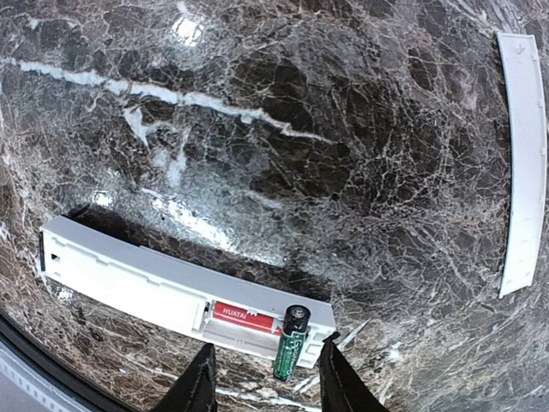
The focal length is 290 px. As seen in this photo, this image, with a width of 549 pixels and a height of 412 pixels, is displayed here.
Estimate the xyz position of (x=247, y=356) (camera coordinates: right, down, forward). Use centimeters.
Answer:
(-1.1, 8.8, 15.7)

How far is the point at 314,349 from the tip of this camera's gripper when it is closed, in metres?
0.041

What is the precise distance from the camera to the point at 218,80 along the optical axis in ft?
0.375

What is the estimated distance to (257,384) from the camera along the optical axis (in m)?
0.165

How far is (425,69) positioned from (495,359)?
0.211 meters

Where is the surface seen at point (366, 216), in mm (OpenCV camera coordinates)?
(46, 4, 128)

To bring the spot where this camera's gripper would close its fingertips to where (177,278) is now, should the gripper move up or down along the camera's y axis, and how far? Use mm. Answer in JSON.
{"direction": "up", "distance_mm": 21}

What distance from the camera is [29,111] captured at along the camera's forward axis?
0.120 meters

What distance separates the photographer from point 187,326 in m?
0.124

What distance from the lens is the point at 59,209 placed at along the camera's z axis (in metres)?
0.136

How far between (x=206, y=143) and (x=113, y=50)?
65 mm

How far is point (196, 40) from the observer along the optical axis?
109mm

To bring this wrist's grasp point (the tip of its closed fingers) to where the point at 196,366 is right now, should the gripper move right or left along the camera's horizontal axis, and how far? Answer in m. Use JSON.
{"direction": "left", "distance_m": 0.020}

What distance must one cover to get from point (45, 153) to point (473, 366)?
31.2 centimetres

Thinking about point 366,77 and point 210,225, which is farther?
point 210,225

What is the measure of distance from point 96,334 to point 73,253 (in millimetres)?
82

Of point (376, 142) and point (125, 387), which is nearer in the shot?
point (376, 142)

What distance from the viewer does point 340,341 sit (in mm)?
151

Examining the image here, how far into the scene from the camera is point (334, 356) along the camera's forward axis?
7.9 centimetres

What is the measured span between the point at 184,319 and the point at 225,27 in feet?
0.423

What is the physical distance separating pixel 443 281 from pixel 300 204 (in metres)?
0.092

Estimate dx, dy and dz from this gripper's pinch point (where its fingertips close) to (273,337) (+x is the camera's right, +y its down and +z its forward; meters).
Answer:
(0.003, 0.009, 0.035)

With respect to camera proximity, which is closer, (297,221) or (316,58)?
(316,58)

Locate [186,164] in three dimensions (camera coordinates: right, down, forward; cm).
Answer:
(-3.5, -1.9, 12.6)

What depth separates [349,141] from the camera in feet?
0.391
